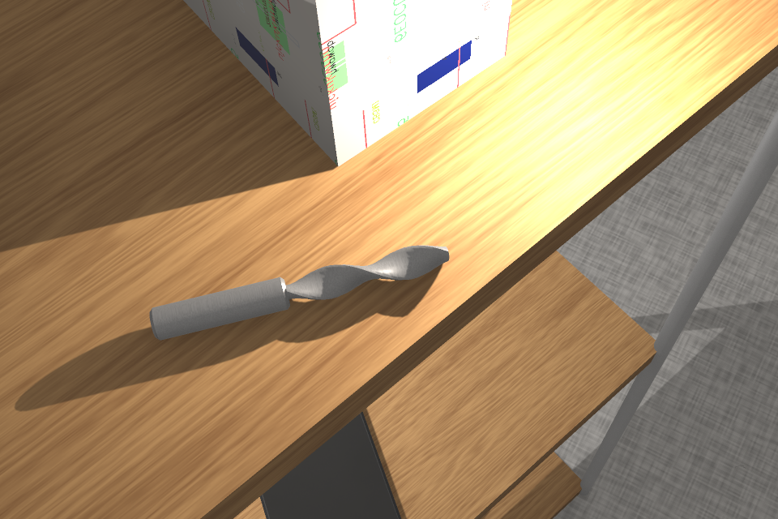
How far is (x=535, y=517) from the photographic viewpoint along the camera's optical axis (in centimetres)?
85.6

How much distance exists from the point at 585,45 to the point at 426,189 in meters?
0.07

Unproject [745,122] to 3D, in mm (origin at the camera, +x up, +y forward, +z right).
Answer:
(152, 1072, 395)

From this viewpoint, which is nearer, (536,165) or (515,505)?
(536,165)

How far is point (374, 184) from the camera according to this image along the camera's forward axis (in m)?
0.28

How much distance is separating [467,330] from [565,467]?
1.082 feet

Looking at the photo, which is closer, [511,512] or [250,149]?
[250,149]

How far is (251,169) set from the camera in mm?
286

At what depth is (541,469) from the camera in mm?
876

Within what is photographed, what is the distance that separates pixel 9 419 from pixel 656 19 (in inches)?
8.92

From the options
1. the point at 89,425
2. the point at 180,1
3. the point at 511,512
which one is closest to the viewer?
the point at 89,425

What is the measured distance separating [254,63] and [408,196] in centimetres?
6.4

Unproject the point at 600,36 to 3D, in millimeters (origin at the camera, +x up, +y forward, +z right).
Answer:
(71, 306, 67)

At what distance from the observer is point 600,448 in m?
0.77

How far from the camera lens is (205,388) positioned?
25.4 cm

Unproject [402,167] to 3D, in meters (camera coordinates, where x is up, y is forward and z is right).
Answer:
(0.027, 0.285, 0.004)

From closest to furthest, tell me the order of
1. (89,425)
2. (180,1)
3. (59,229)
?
(89,425) → (59,229) → (180,1)

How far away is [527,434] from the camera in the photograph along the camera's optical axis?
569 mm

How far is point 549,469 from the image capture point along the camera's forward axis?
876mm

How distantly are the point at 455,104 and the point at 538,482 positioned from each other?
637mm

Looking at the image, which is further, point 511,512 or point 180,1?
point 511,512

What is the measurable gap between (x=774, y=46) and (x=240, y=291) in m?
0.18

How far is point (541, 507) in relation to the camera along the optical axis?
860 millimetres
